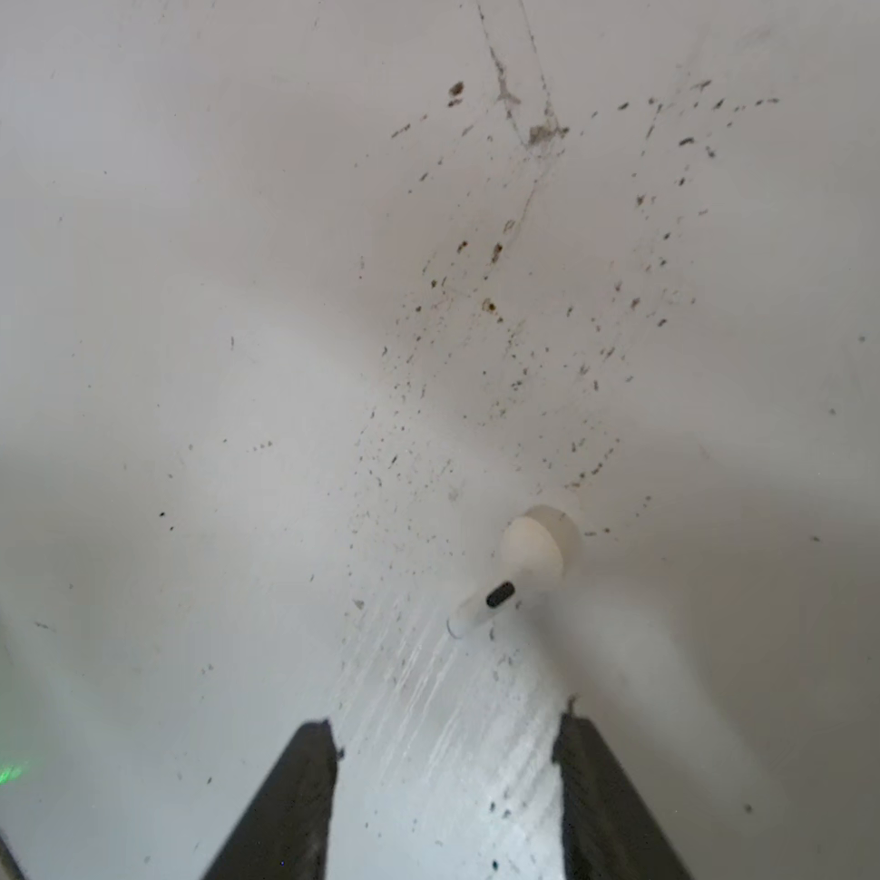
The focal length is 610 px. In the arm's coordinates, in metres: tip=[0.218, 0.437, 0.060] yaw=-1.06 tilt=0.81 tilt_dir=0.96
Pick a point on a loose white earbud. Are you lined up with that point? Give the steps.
Loose white earbud: at (526, 563)
Where the gripper would land if it went straight down: (530, 695)
Error right in the picture ~ 0.002 m
Error up in the picture ~ 0.028 m
Picture right, in the arm's axes = (cos(yaw), sin(yaw)) = (cos(-1.06), sin(-1.06)) = (0.489, -0.872)
Picture up, in the arm's axes = (-sin(yaw), cos(yaw)) = (0.872, 0.489)
Move = error right * picture right + error up * picture up = 0.002 * (0.489, -0.872) + 0.028 * (0.872, 0.489) = (0.025, 0.012) m
New position = tip + move = (0.218, 0.437) + (0.025, 0.012) = (0.243, 0.449) m
Distance to move = sqrt(0.025**2 + 0.012**2) = 0.028 m
Lined up (within 0.02 m)? 0.028 >= 0.02, so no
